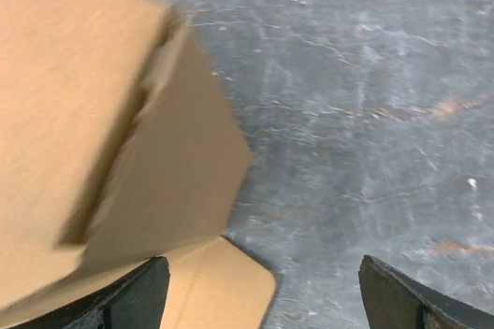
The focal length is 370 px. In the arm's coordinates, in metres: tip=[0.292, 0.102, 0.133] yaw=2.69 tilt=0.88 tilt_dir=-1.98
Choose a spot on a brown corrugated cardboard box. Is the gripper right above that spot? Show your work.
Brown corrugated cardboard box: pixel (110, 154)
Where the gripper would land: (271, 244)
Gap right in the picture ≈ -0.032 m
Gap up in the picture ≈ 0.034 m
Picture right, in the arm's axes = (cos(yaw), sin(yaw)) = (cos(2.69), sin(2.69)) = (-0.900, 0.436)
Picture up, in the arm's axes = (-sin(yaw), cos(yaw)) = (-0.436, -0.900)
Move = gap right × picture right + gap up × picture up = -0.032 × (-0.900, 0.436) + 0.034 × (-0.436, -0.900) = (0.014, -0.045) m
Target = tip + move = (0.292, 0.102) + (0.014, -0.045) = (0.306, 0.057) m
Distance to move = √(0.014² + (-0.045)²) = 0.047 m
Lined up (within 0.02 m)? 0.047 ≥ 0.02, so no
